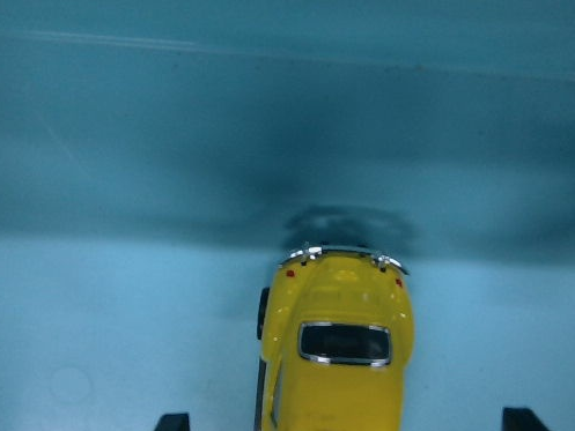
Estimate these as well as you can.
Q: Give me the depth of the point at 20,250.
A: Maybe 17.5 centimetres.
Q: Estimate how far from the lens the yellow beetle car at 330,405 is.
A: 13.7 centimetres, roughly.
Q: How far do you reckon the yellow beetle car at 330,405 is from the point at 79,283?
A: It comes to 9.2 centimetres.
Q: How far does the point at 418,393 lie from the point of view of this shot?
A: About 18.1 centimetres.
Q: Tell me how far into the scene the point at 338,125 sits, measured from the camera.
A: Looks like 16.9 centimetres.
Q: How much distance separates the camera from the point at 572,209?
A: The camera is 17.3 centimetres from the point at 572,209.
